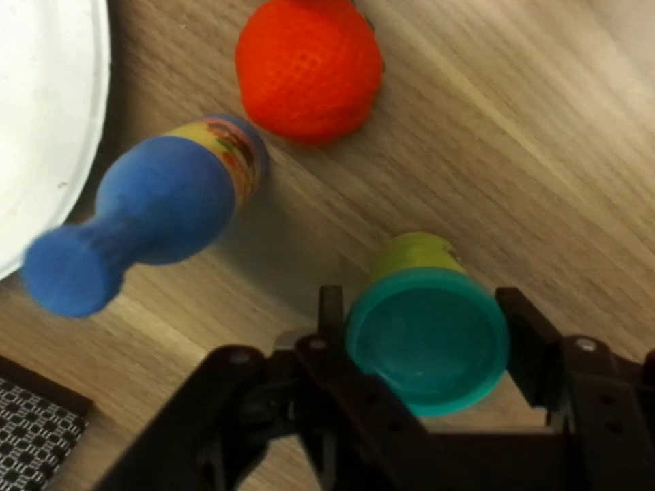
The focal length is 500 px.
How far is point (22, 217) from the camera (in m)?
0.184
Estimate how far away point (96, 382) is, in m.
0.237
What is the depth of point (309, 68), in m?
0.137
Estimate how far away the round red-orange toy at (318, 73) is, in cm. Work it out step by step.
Actual size ≈ 4.3 cm
Endpoints: (236, 73), (382, 73)
Size in pixels = 382 - 236 = 146 px
Distance from the camera = focal length · actual size / size in pixels = 500 · 4.3 / 146 = 14.7 cm
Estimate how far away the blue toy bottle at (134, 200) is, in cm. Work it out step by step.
Actual size ≈ 2.8 cm
Endpoints: (111, 165), (175, 262)
Size in pixels = √((175 - 111)² + (262 - 165)²) = 116 px
Distance from the camera = focal length · actual size / size in pixels = 500 · 2.8 / 116 = 12.1 cm
